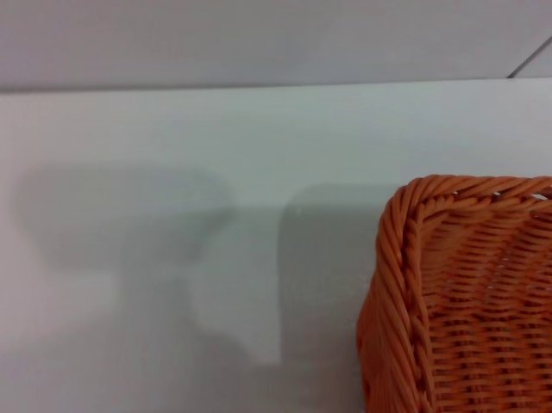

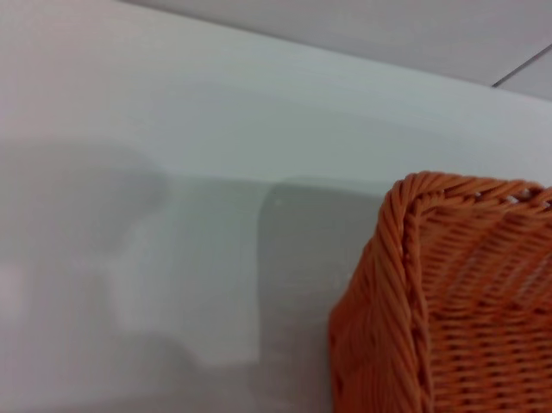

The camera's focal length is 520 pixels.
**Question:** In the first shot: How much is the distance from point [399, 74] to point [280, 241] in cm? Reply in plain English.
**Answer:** In the real scene, point [399, 74] and point [280, 241] are separated by 14.4 cm, point to point.

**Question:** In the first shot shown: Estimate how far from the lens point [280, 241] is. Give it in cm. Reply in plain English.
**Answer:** The estimated depth of point [280, 241] from the camera is 30.7 cm.

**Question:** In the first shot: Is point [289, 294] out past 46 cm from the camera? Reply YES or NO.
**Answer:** NO

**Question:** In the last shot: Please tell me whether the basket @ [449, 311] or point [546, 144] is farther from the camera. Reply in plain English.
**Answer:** From the camera's viewpoint, the farther of the basket @ [449, 311] and point [546, 144] is point [546, 144].

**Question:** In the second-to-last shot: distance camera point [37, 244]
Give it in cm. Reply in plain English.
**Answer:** The picture puts point [37, 244] at a depth of 27.7 cm.

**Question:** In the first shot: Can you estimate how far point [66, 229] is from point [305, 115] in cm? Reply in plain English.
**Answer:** From point [305, 115] to point [66, 229] it is 15.9 cm.

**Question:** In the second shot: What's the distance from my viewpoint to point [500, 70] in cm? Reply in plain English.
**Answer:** The camera is separated from point [500, 70] by 39.9 cm.

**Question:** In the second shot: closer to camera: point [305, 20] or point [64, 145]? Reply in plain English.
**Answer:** Of the two, point [305, 20] and point [64, 145], the one nearest the camera is point [64, 145].

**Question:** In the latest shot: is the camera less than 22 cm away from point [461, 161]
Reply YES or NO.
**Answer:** NO

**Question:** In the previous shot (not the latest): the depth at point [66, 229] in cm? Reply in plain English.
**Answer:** From where the picture was taken, point [66, 229] is about 28.3 cm away.

